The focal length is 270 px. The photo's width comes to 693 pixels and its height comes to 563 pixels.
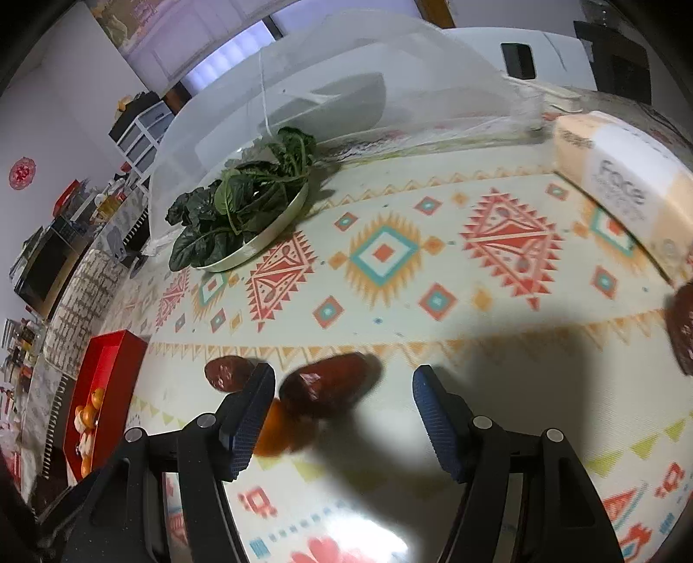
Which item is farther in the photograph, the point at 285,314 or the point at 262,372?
the point at 285,314

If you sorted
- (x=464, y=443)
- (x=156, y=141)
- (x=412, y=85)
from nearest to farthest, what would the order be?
(x=464, y=443) < (x=412, y=85) < (x=156, y=141)

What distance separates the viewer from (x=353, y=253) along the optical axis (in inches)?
7.72

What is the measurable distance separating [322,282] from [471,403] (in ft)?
0.42

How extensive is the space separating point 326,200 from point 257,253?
0.283ft

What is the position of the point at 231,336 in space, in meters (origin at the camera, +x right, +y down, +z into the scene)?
(-0.090, 0.031, 0.202)

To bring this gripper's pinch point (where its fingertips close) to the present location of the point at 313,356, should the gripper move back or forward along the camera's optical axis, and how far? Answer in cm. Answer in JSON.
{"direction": "forward", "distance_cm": 3.1}

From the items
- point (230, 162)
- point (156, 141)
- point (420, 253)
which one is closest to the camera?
point (420, 253)

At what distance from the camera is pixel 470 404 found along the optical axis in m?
0.11

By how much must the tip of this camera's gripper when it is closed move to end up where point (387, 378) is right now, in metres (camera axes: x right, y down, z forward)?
(0.022, 0.005, 0.005)

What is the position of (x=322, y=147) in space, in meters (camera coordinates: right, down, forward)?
(-0.023, -0.169, 0.261)

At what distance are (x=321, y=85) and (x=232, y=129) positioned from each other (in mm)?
192

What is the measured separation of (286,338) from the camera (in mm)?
177

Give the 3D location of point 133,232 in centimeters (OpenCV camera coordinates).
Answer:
(-122.2, -39.1, 116.7)

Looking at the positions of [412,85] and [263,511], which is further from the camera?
[412,85]

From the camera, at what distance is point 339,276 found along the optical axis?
18.8 cm

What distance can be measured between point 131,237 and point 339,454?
1665 millimetres

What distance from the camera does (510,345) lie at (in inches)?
4.50

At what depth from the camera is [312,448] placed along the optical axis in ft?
0.42

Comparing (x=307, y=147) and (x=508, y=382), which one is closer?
(x=508, y=382)

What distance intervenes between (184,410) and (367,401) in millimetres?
158

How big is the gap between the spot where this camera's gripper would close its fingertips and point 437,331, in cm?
5.4

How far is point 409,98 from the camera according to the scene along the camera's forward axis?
221mm

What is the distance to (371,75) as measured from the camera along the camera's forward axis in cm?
22.8

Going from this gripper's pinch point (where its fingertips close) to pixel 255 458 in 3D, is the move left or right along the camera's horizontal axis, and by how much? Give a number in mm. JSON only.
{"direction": "left", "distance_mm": 54}

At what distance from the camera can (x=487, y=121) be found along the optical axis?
185 millimetres

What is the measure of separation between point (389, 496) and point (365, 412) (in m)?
0.05
